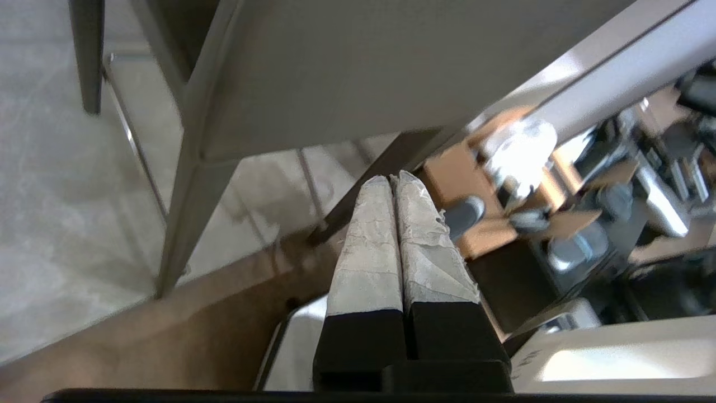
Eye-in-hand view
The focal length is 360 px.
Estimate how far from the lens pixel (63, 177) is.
72.5 centimetres.

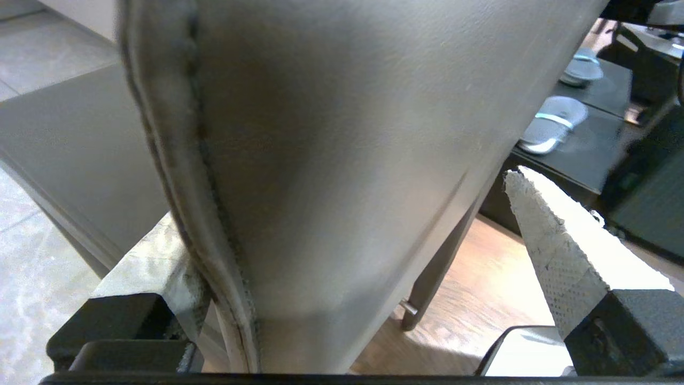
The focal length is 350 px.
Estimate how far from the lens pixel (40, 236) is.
94.0 centimetres.

